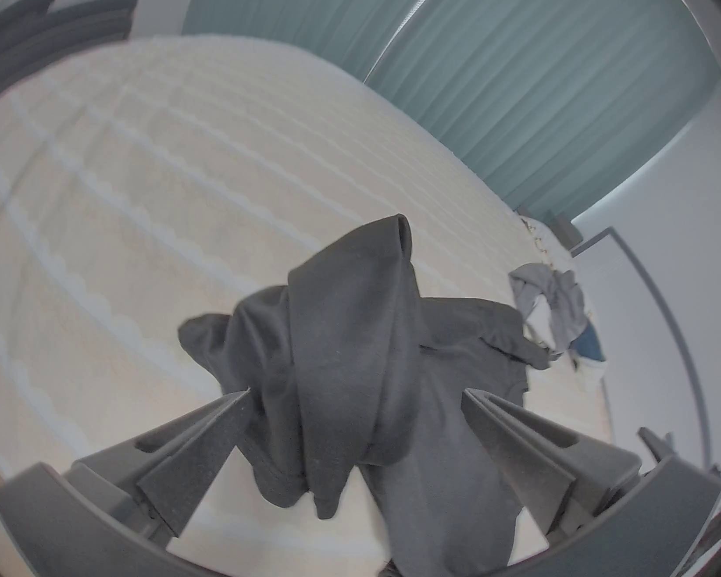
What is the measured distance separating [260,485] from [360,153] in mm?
465

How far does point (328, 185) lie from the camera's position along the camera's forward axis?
27.9 centimetres

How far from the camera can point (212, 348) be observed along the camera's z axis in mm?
117

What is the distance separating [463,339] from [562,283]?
1.324ft

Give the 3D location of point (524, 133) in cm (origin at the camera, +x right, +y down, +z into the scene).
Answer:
(100.0, -92.7, 102.2)

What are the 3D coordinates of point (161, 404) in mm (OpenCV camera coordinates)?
(-118, 70, 98)

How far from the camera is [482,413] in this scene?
0.237 ft

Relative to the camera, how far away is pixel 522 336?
0.324 m

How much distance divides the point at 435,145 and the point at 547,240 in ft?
2.434

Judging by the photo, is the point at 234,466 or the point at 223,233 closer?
the point at 234,466

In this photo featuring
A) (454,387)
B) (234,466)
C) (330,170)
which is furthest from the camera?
(330,170)

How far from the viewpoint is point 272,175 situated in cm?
23.5

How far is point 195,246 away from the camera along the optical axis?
154 millimetres

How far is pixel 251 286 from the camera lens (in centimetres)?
16.7

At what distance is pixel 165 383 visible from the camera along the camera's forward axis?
0.346 feet

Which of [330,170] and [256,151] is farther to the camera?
[330,170]

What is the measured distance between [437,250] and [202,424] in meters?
0.354

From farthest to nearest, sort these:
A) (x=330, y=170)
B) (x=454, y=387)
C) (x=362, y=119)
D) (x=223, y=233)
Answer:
(x=362, y=119) → (x=330, y=170) → (x=454, y=387) → (x=223, y=233)

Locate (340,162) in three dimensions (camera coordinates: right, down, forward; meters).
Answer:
(-0.031, -0.196, 0.326)

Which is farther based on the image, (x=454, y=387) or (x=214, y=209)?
(x=454, y=387)

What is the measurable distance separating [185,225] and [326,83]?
0.727 meters

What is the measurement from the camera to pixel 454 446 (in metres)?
0.180

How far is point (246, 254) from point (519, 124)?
5.340 ft
